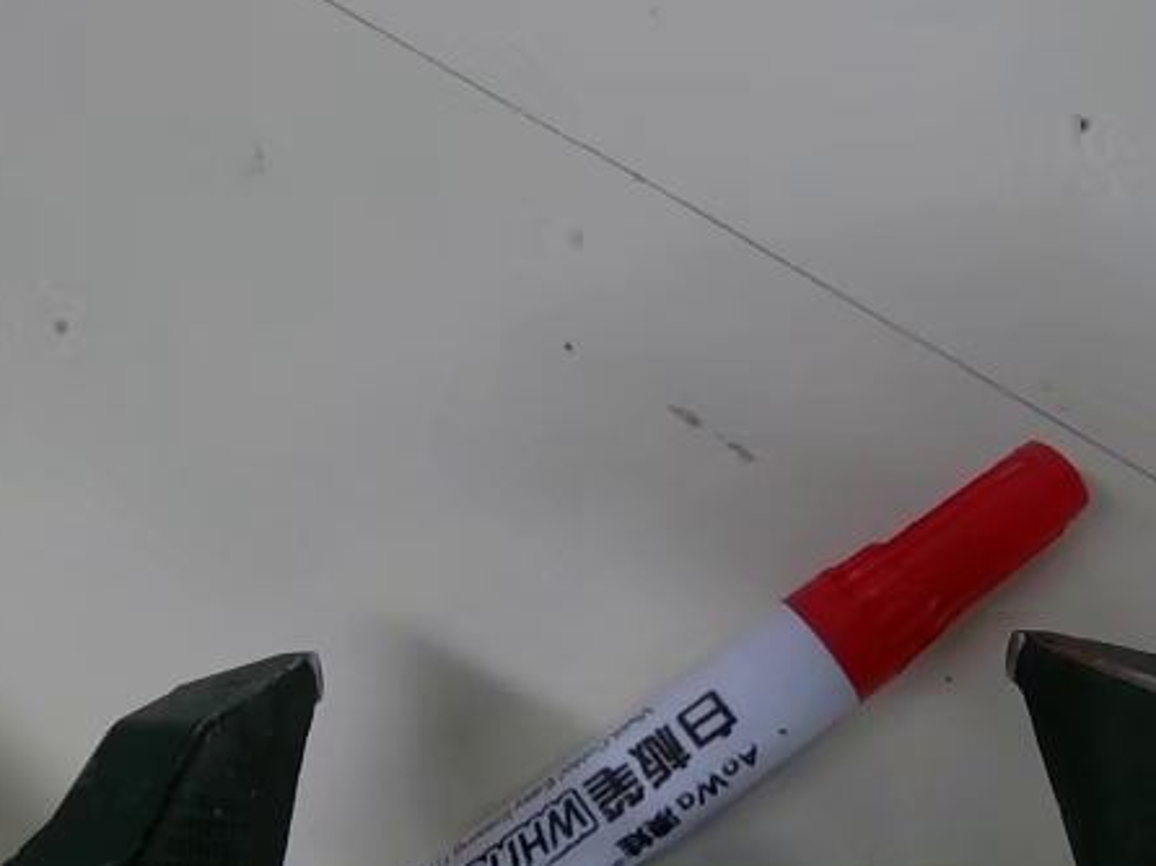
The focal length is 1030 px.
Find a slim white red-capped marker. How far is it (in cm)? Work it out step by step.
Pixel: (851, 628)
Opposite edges: (581, 749), (657, 851)
Size in pixels = sqrt((657 - 581)**2 + (851 - 749)**2) = 127 px
Physical size ~ 1.3 cm
Depth = focal length * physical size / size in pixels = 1030 * 1.3 / 127 = 10.5 cm
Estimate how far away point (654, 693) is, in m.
0.12
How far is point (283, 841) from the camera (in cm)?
9.0
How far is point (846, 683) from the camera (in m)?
0.11
